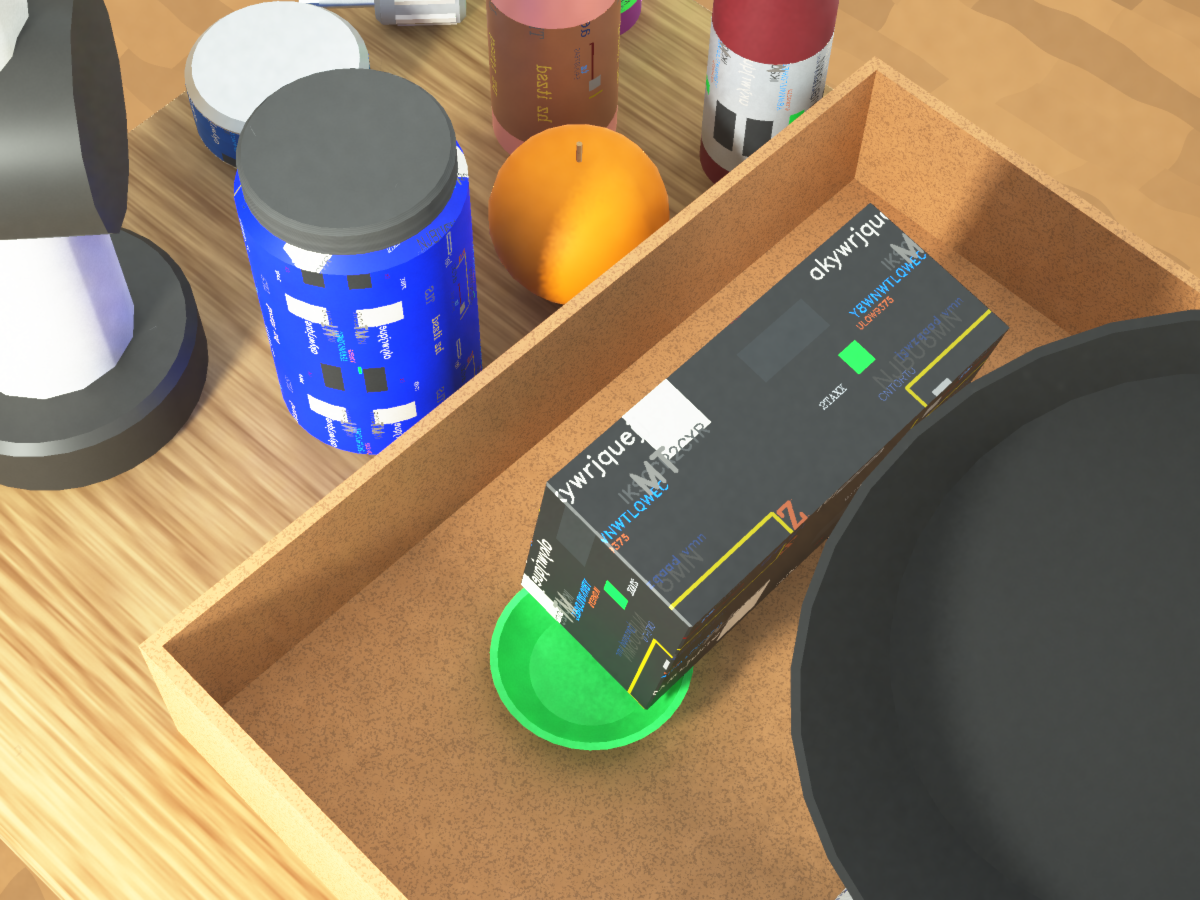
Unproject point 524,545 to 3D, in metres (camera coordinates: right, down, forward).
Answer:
(-0.031, 0.039, 0.742)

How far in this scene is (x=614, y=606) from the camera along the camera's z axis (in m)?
0.638

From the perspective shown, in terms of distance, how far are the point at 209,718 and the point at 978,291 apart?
393 mm

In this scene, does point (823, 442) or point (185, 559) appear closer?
point (823, 442)

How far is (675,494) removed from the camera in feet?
2.016

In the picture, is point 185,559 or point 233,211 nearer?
point 185,559

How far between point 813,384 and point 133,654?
0.952 feet

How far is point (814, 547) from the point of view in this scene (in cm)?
71.4

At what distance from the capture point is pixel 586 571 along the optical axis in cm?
63.6

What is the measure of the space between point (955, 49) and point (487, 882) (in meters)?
1.639

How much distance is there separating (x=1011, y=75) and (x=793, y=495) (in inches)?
62.69

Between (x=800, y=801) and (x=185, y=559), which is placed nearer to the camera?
(x=800, y=801)

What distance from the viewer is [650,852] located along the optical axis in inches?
26.56

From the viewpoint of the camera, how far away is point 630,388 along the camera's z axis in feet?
2.569

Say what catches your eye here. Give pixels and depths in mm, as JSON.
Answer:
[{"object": "box", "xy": [751, 452], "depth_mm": 624}]

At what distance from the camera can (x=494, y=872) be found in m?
0.670

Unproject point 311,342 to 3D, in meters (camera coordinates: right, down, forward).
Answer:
(-0.111, -0.041, 0.697)

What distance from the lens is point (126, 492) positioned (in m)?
0.756
